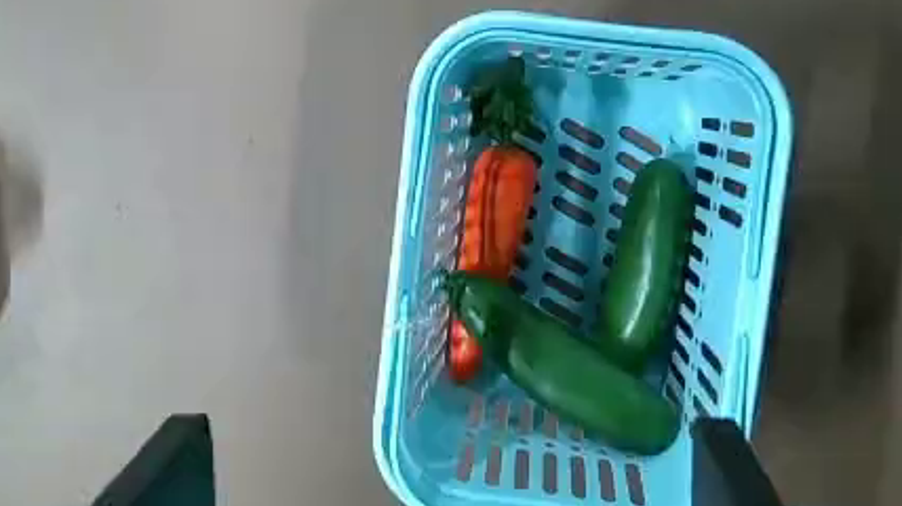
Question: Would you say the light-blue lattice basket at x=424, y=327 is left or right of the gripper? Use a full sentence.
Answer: From the hand's current position, the light-blue lattice basket at x=424, y=327 is to the left.

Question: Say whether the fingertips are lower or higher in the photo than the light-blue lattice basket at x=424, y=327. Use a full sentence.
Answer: In the photo, the fingertips appear lower than the light-blue lattice basket at x=424, y=327.

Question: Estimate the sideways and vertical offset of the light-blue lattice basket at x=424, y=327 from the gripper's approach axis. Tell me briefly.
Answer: You'd move 3.9 centimetres left and 9.6 centimetres down.

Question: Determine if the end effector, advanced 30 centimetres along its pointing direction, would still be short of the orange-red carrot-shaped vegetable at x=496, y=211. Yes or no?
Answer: yes

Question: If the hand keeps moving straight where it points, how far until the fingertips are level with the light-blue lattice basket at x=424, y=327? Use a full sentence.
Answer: The along-axis distance from the fingertips to the light-blue lattice basket at x=424, y=327 works out to 32.2 centimetres.

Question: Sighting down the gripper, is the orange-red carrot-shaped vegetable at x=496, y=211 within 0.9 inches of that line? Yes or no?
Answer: no

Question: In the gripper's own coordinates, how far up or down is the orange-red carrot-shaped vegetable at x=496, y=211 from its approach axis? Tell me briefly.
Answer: You'd move 3.8 centimetres down.

